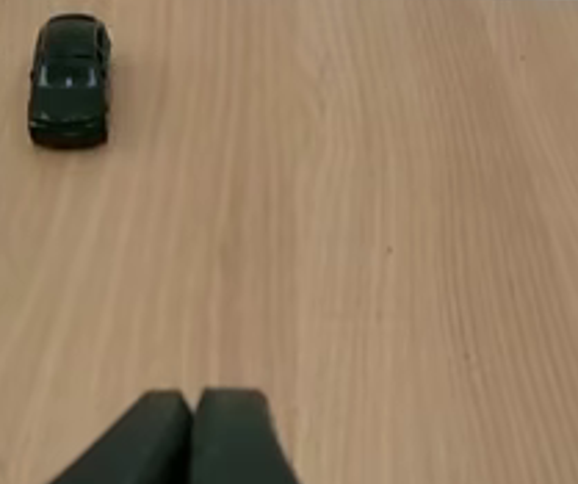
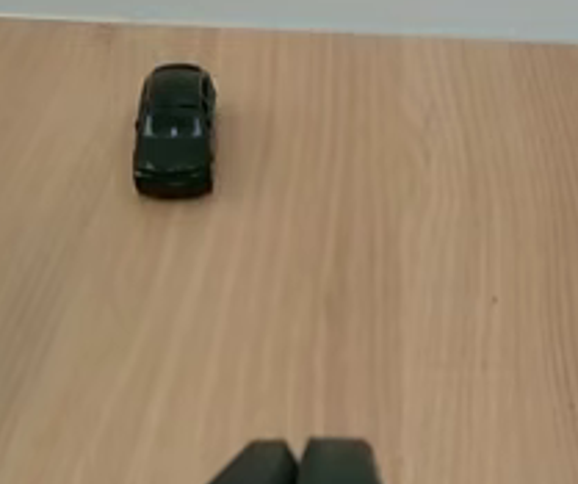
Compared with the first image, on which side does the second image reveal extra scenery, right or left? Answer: left
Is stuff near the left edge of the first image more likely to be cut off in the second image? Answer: no
